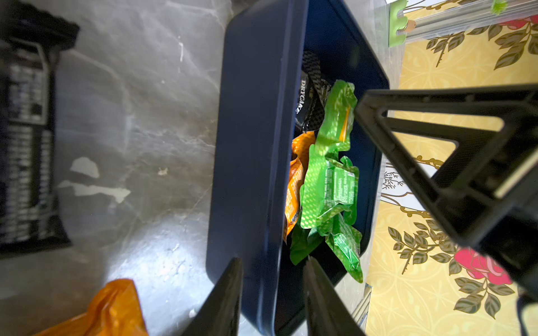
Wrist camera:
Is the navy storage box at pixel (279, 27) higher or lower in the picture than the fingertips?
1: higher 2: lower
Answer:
1
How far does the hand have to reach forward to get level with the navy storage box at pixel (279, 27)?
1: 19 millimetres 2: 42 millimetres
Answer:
2
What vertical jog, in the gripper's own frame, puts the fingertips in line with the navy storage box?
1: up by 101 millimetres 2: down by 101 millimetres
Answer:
1
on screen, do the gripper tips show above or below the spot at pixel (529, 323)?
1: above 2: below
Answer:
1
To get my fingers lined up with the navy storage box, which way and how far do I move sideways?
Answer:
right by 4 millimetres
